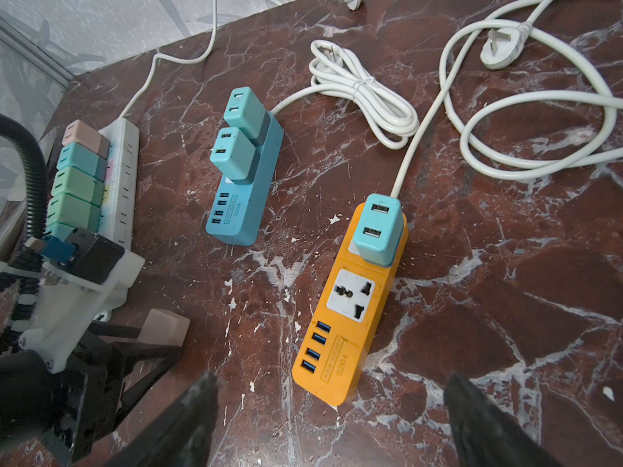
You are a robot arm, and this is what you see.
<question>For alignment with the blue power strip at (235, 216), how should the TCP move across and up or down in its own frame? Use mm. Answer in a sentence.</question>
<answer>It's 107 millimeters left and 26 millimeters down in the gripper's frame.</answer>
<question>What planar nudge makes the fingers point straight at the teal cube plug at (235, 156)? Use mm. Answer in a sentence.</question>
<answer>The in-plane displacement between the gripper axis and the teal cube plug at (235, 156) amounts to 99 millimeters left and 35 millimeters up.</answer>
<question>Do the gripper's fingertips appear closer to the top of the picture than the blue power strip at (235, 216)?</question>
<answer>No.</answer>
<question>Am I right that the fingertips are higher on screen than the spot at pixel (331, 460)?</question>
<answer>Yes.</answer>
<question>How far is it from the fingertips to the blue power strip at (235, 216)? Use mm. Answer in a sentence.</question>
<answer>The blue power strip at (235, 216) is located 235 millimeters from the end effector's fingertips.</answer>
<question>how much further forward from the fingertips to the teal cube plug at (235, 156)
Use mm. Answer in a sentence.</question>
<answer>Measured along the approach axis, the fingertips are short of the teal cube plug at (235, 156) by 213 millimeters.</answer>
